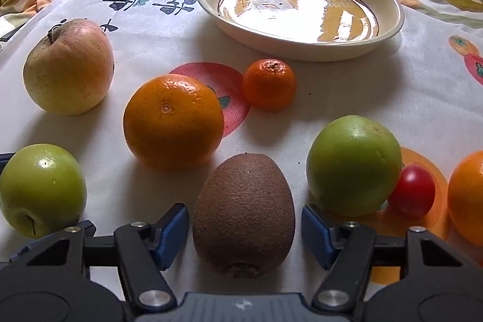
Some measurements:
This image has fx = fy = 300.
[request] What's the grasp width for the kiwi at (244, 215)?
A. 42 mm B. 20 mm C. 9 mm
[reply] A. 42 mm
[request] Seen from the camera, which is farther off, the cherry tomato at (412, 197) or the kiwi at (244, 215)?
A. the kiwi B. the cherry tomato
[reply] B. the cherry tomato
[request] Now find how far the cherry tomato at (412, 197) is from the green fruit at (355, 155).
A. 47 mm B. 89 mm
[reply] A. 47 mm
